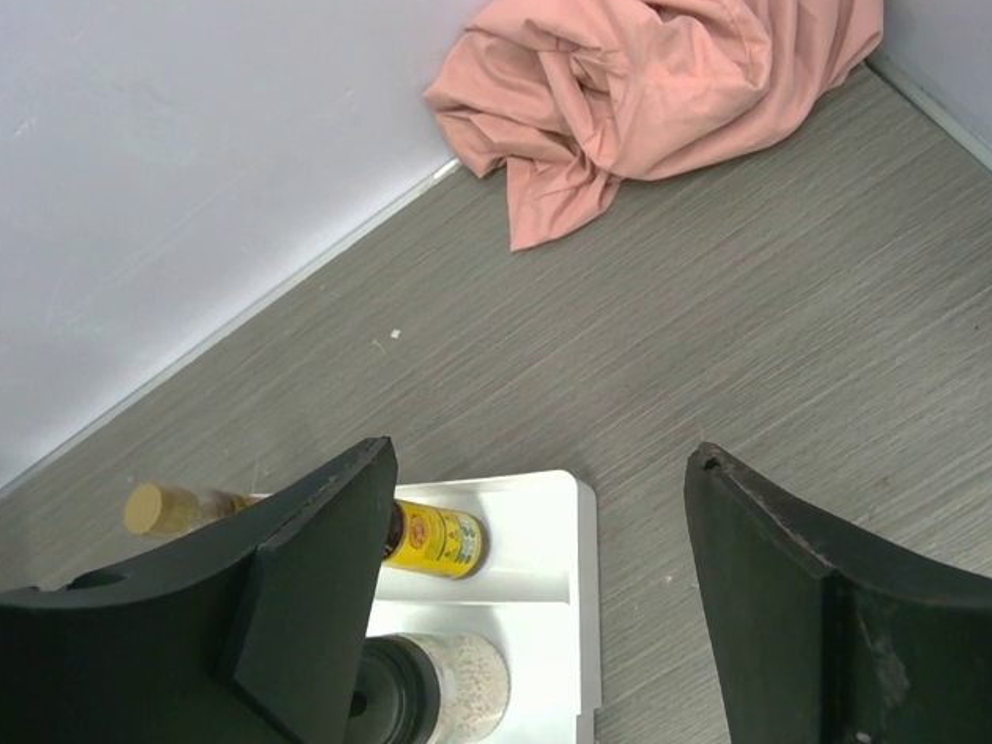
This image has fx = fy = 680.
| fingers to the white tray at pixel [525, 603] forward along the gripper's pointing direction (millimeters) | 83 |
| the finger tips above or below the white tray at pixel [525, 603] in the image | above |
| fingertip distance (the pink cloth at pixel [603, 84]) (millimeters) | 388 |
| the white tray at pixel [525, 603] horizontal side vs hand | left |
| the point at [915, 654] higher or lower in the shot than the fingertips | lower |
